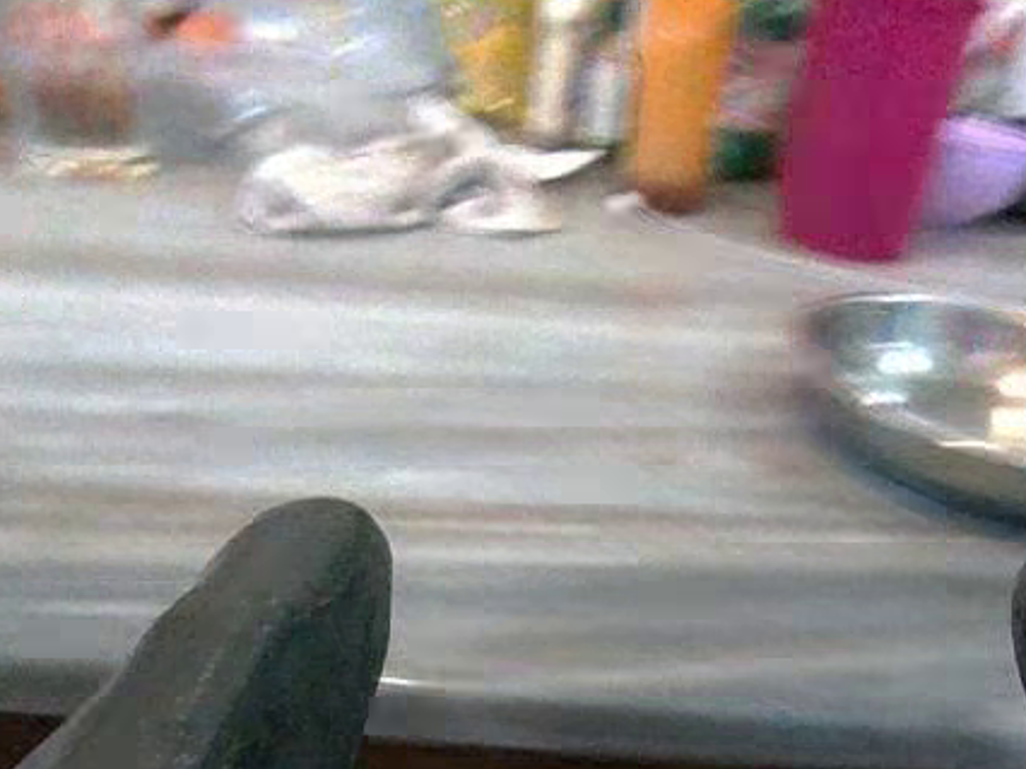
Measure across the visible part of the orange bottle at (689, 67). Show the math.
Real span ≈ 4.7 cm
Endpoints: (638, 60), (724, 73)
Span in pixels = √((724 - 638)² + (73 - 60)²) = 87 px
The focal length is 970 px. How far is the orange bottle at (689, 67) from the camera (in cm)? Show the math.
Distance = focal length × real span / span in pixels = 970 × 4.7 / 87 = 52.4 cm
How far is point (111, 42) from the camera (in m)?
0.50
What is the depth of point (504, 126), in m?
0.61
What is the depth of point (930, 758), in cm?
22.2
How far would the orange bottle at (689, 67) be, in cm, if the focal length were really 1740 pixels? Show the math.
Distance = focal length × real span / span in pixels = 1740 × 4.7 / 87 = 94.0 cm
